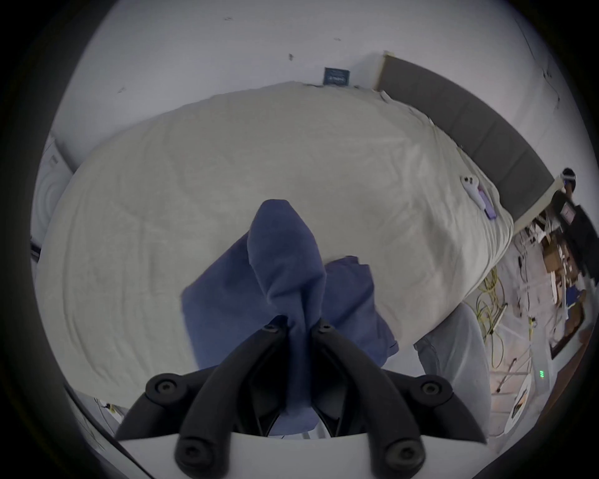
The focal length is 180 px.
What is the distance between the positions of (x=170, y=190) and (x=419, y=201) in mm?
540

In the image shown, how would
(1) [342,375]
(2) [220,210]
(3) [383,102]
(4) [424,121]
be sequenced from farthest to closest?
(3) [383,102] → (4) [424,121] → (2) [220,210] → (1) [342,375]

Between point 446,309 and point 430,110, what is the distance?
89.5 cm

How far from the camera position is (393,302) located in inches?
9.12

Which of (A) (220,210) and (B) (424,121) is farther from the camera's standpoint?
(B) (424,121)

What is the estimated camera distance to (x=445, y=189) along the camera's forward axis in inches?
14.63

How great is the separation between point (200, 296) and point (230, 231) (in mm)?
109

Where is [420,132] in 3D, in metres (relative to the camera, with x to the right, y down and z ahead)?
(0.476, -0.429, 0.508)

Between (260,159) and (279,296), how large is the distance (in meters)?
0.324

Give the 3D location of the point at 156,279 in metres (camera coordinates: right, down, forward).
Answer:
(-0.225, 0.062, 0.212)

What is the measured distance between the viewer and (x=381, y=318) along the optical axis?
0.219 m

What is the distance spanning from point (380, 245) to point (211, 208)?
0.295 meters

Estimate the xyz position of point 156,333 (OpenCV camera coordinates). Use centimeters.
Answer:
(-20.8, 13.5, 17.6)

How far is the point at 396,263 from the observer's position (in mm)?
261

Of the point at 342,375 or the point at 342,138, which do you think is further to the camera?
the point at 342,138

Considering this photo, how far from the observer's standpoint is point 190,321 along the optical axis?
0.622ft

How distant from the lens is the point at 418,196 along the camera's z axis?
34.3 cm

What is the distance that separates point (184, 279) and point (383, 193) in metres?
0.392

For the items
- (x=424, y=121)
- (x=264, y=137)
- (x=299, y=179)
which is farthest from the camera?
(x=424, y=121)

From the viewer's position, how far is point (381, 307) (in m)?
0.227

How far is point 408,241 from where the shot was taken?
0.930 feet

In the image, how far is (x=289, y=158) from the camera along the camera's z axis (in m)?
0.356

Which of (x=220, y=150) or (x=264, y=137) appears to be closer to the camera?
(x=220, y=150)
